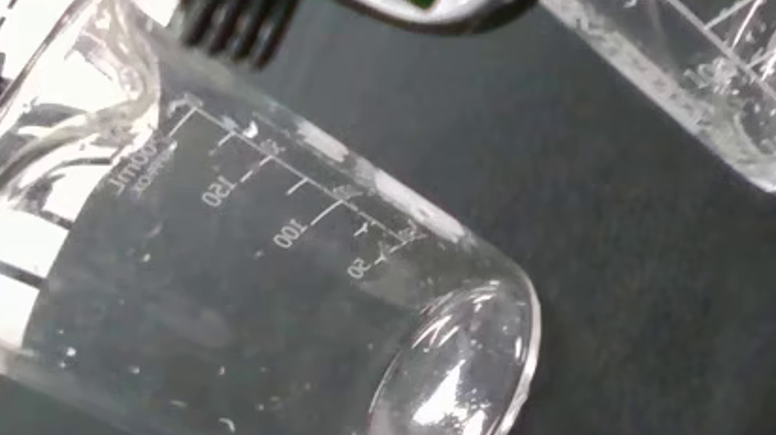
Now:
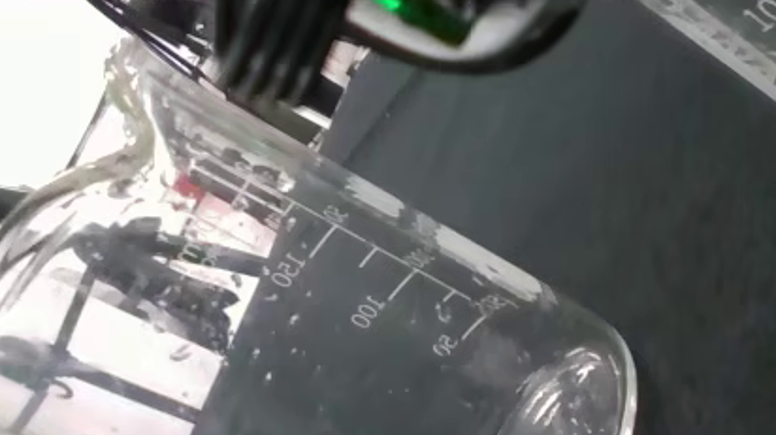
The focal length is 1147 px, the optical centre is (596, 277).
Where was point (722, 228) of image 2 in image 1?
[622, 190]
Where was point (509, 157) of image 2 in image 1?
[397, 76]
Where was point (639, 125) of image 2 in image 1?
[538, 73]
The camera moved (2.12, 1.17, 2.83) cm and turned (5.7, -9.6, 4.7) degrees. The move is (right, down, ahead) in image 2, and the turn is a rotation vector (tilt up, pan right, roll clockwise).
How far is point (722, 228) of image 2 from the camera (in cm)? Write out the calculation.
Match in image 1: (622, 190)
Lens distortion: small
Corrected for the turn = (622, 190) rotated by (-5.7, 9.6, -4.7) degrees = (814, 294)
Disparity in x = 814 - 722 = 92 px
Pixels from centre = 814 - 596 = 218 px
Depth = (focal length * move right - pixels from centre * move ahead) / disparity = (1147 * 2.12 - 218 * 2.83) / 92 = (2431.64 - 616.94) / 92 = 1814.7 / 92 = 19.7 cm
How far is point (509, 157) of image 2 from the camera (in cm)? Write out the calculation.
Match in image 1: (397, 76)
Lens distortion: small
Corrected for the turn = (397, 76) rotated by (-5.7, 9.6, -4.7) degrees = (582, 203)
Disparity in x = 582 - 509 = 73 px
Pixels from centre = 582 - 596 = -14 px
Depth = (focal length * move right - pixels from centre * move ahead) / disparity = (1147 * 2.12 - (-14) * 2.83) / 73 = (2431.64 - (-39.62)) / 73 = 2471.26 / 73 = 33.9 cm
